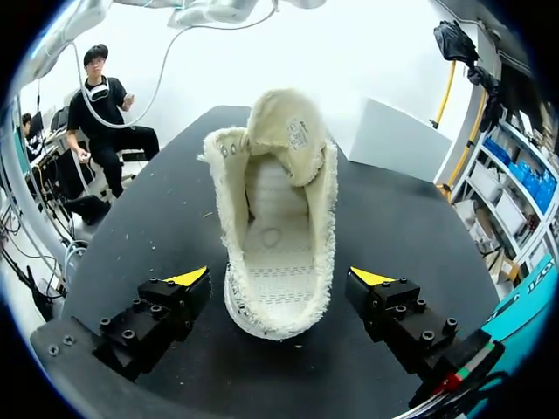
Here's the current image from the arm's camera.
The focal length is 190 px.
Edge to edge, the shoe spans 7.7 centimeters.
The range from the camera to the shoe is 20.3 centimeters.
